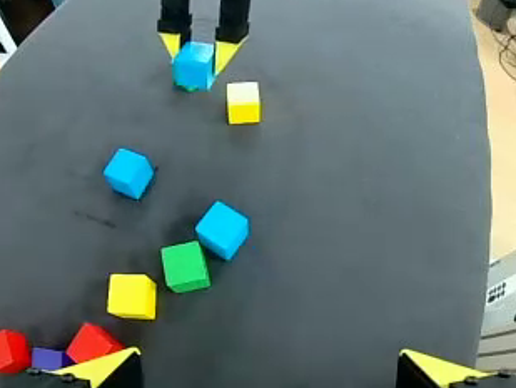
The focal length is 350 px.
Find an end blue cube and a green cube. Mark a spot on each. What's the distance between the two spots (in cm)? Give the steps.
End blue cube: pixel (194, 61), depth: about 26.0 cm
Green cube: pixel (182, 260), depth: about 25.7 cm
Offset across the image: about 16.0 cm
Depth offset = 26.0 - 25.7 = 0.3 cm
Total distance = sqrt(offset across the image^2 + depth offset^2) = sqrt(16.0^2 + 0.3^2) = 16.0 cm
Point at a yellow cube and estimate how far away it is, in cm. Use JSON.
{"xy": [131, 293], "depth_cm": 24.5}
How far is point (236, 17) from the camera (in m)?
0.236
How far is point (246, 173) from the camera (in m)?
0.321
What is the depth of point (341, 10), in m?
0.430
